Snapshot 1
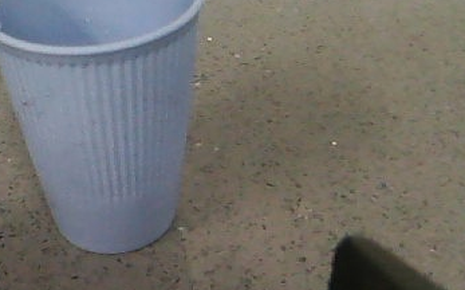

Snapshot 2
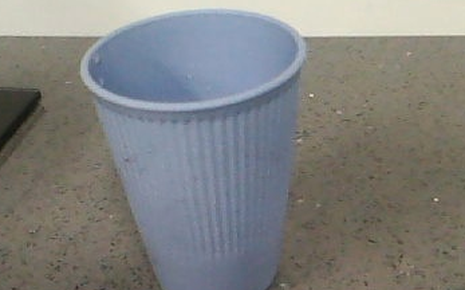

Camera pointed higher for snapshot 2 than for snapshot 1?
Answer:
yes
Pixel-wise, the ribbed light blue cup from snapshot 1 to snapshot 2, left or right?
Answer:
right
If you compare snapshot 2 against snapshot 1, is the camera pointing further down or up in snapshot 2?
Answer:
up
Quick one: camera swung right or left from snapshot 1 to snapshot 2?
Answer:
left
